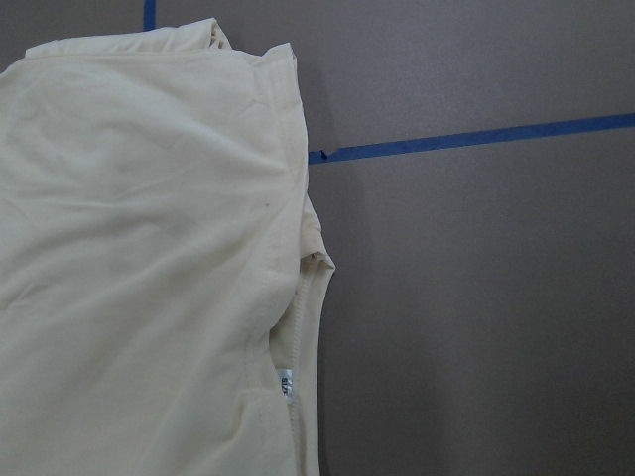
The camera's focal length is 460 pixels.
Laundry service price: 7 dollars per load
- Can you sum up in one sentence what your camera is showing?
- A cream-coloured piece of fabric, loosely folded, lies on a grey surface marked with blue lines.
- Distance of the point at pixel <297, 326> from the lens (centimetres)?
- 28.6 centimetres
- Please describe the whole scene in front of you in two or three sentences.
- A pale cream cloth item fills the left side of the view, with layered, slightly wrinkled edges and a small white label with dark markings near the bottom. It rests on a plain grey surface that takes up the right side. Strips of blue, which look like tape, run across the surface near the top.
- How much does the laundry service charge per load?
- It charges 7 dollars per load.
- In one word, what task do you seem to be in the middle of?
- Folding
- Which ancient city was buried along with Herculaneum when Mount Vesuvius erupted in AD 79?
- Pompeii was buried in that eruption.
